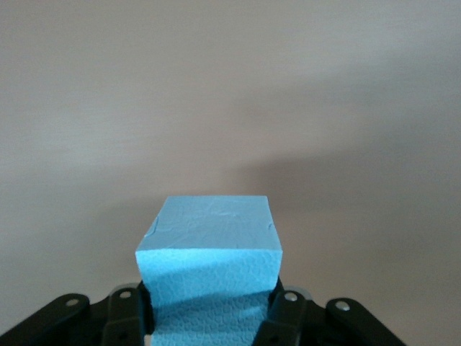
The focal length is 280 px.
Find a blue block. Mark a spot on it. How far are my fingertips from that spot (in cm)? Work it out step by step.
Where the fingertips would meet: pixel (215, 281), depth ≈ 16.4 cm
Blue block: pixel (209, 255), depth ≈ 11.6 cm
Forward = object depth − fingertip depth = 11.6 − 16.4 = -4.8 cm
Right of the fingertips ≈ 0.1 cm
Down from the fingertips ≈ -2.9 cm
Total distance = √(forward² + right² + down²) = √((-4.8)² + 0.1² + (-2.9)²) = 5.6 cm
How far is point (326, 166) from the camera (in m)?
0.27
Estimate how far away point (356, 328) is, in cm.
9.5
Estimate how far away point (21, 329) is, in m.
0.09
